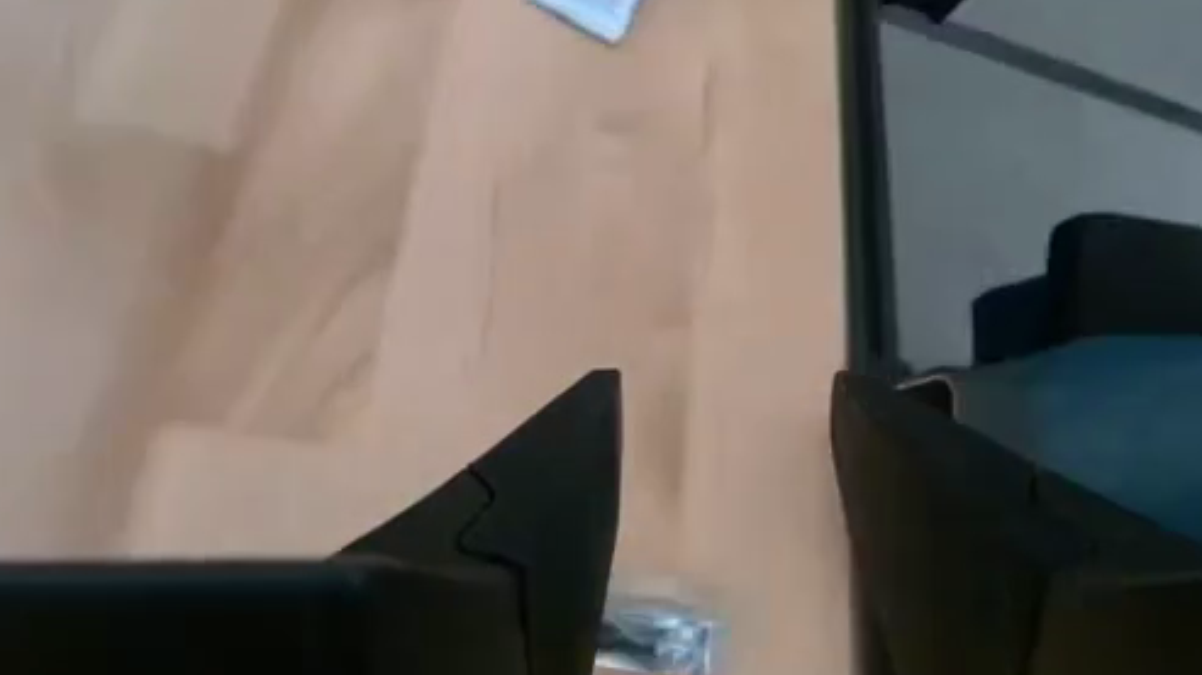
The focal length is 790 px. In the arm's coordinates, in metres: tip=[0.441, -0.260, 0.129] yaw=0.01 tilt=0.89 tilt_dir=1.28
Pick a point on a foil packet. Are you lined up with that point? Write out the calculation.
Foil packet: pixel (654, 634)
Where the gripper would land if lowered vertically: (542, 547)
Offset right in the image ≈ 0.030 m
Offset up in the image ≈ -0.021 m
Image right, in the arm's axes = (cos(yaw), sin(yaw)) = (cos(0.01), sin(0.01)) = (1.000, 0.010)
Image up, in the arm's axes = (-sin(yaw), cos(yaw)) = (-0.010, 1.000)
Move = offset right × image right + offset up × image up = 0.030 × (1.000, 0.010) + (-0.021) × (-0.010, 1.000) = (0.030, -0.021) m
New position = tip + move = (0.441, -0.260) + (0.030, -0.021) = (0.471, -0.281) m
Distance to move = √(0.030² + (-0.021)²) = 0.037 m
Lined up (within 0.02 m)? 0.037 ≥ 0.02, so no
